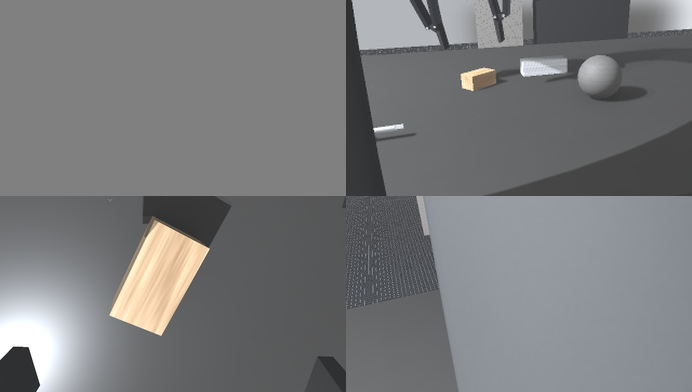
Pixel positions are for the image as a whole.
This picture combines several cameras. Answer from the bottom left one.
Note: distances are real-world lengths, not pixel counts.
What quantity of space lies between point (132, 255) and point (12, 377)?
9.5 cm

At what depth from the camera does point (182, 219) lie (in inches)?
6.10

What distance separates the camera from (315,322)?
19.3 centimetres

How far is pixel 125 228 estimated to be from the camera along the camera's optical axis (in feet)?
0.502

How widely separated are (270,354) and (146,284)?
0.396ft

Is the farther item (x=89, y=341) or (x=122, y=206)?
(x=89, y=341)

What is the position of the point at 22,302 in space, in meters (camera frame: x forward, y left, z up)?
(0.162, 0.095, -0.005)

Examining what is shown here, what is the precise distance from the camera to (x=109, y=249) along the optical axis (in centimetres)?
15.6

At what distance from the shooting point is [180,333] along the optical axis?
183 millimetres

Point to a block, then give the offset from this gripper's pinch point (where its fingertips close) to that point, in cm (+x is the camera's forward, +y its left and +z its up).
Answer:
(158, 277), offset (4.2, 0.8, 3.8)

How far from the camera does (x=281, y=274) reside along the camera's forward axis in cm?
17.6

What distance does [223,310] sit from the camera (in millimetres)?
181

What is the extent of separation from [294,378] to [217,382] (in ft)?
0.215

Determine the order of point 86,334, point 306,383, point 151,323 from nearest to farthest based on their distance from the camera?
point 151,323 < point 86,334 < point 306,383

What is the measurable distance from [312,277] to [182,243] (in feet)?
0.343

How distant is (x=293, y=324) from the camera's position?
19.2 centimetres

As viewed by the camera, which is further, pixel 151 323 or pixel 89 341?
pixel 89 341

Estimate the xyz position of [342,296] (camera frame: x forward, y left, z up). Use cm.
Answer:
(18.8, -12.4, -0.2)
